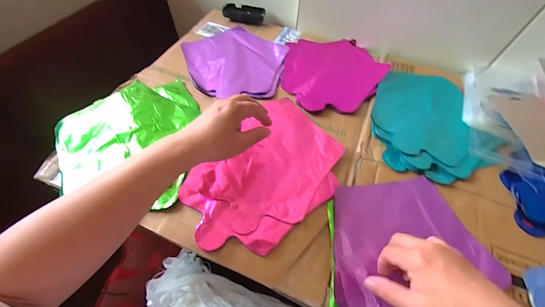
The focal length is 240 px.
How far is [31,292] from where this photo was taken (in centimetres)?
20.8

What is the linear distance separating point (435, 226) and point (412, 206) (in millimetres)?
40

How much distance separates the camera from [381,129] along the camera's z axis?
0.449 metres

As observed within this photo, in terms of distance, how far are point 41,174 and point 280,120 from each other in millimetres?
412

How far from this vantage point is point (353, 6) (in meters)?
0.706

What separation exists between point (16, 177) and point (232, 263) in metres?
0.928

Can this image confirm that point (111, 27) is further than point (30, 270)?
Yes

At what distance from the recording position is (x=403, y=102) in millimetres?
491

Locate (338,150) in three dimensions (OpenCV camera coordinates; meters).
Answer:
(0.113, -0.005, 0.412)

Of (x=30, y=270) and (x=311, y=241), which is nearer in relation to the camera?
(x=30, y=270)

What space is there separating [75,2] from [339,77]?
111.1 cm

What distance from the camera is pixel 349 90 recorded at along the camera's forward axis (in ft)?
1.635

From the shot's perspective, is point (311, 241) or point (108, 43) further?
point (108, 43)

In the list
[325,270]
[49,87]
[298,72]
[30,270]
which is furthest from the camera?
[49,87]

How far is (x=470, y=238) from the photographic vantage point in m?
0.349

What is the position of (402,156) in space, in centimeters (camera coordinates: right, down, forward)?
(22.1, 0.5, 41.0)

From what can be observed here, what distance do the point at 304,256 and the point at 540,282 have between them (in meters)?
0.314

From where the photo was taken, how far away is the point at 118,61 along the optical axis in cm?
110.7

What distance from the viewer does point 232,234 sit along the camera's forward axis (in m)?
0.331

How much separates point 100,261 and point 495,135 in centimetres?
63.4

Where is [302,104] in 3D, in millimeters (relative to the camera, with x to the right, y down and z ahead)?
(59, -95, 472)

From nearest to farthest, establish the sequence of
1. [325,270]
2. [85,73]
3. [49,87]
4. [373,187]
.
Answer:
[325,270] < [373,187] < [49,87] < [85,73]

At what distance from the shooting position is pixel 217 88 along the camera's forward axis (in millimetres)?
489
